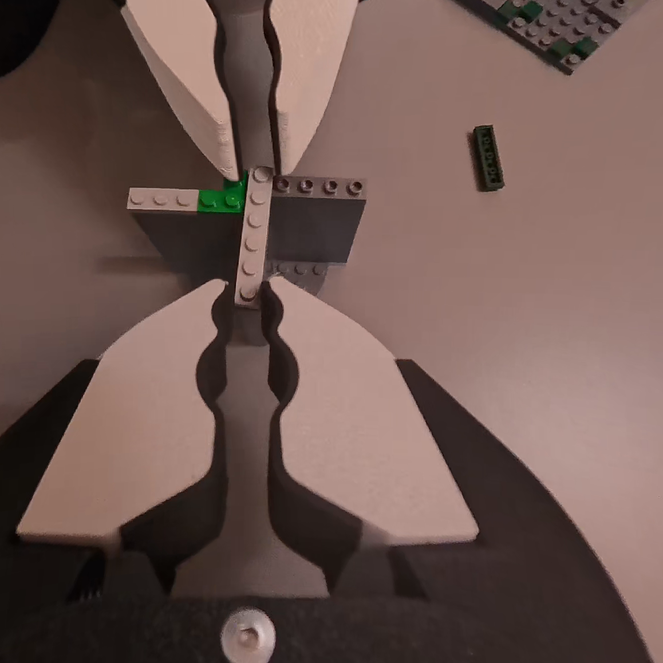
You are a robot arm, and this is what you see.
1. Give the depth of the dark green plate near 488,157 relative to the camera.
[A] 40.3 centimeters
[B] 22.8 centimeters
B
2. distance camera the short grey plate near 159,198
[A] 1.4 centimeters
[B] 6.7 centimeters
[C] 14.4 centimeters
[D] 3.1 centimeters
C
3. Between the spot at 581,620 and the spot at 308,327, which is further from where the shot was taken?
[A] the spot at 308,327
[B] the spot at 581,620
A
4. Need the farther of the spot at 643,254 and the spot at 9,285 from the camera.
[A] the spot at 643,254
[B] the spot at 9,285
A
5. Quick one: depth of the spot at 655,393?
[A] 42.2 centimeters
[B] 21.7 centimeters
B
